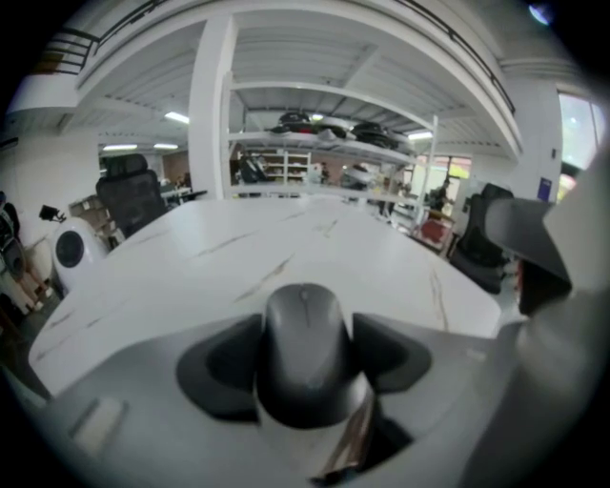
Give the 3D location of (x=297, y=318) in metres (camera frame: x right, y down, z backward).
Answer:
(-0.005, 0.047, -0.085)

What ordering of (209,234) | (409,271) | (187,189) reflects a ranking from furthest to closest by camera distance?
(187,189) → (209,234) → (409,271)

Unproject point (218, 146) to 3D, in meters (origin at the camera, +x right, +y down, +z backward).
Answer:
(-0.655, -0.740, -0.857)

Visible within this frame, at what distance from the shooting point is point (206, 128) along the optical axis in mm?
722

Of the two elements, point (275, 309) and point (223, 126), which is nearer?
point (275, 309)

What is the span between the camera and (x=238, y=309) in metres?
0.12

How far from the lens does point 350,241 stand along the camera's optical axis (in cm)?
27.0

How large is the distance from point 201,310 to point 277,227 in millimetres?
223

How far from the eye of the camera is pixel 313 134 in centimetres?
91.2

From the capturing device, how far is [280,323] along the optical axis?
8.2 cm

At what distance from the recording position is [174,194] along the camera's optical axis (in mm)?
3507

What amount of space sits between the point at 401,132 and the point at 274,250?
2.19 m

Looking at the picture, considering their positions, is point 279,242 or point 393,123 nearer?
point 279,242

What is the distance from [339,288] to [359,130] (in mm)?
1439

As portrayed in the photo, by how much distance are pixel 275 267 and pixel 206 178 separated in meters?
1.12

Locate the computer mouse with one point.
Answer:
(302, 338)

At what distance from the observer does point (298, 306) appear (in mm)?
93

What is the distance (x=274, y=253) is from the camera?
21.4 centimetres
